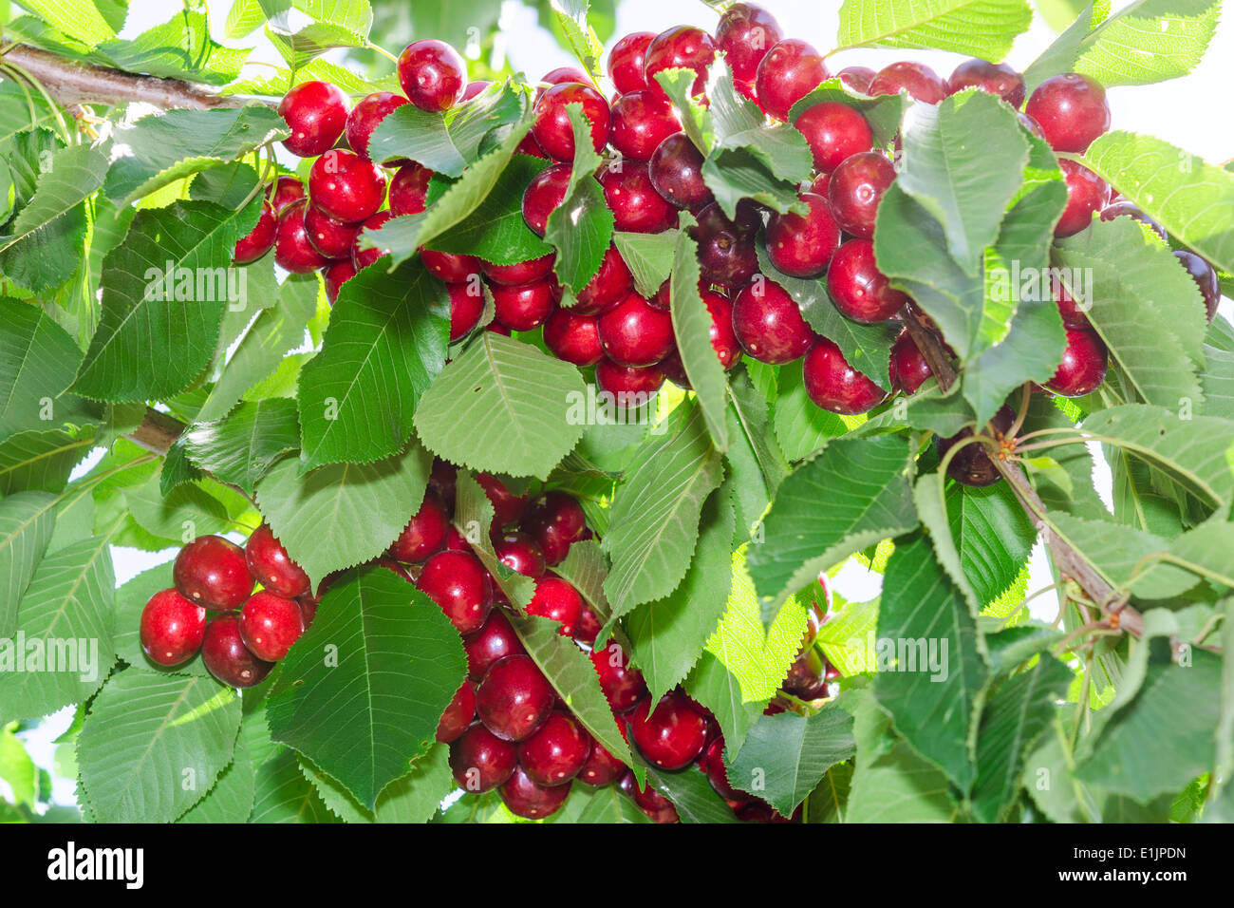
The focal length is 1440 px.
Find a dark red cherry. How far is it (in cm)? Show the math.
Pixel: (514, 698)
Endpoints: (505, 740), (522, 656)
Size in pixels = √((522 - 505)² + (740 - 656)²) = 86 px
Physical size ≈ 2.6 cm
Depth = focal length × physical size / size in pixels = 1440 × 2.6 / 86 = 43.5 cm
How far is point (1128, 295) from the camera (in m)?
0.365
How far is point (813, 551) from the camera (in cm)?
33.6
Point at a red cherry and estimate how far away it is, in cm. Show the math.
Pixel: (838, 382)
Endpoints: (806, 353), (870, 409)
Size in pixels = √((870 - 806)² + (409 - 353)²) = 85 px
Physical size ≈ 2.3 cm
Depth = focal length × physical size / size in pixels = 1440 × 2.3 / 85 = 39.0 cm
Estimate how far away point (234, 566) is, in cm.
44.1
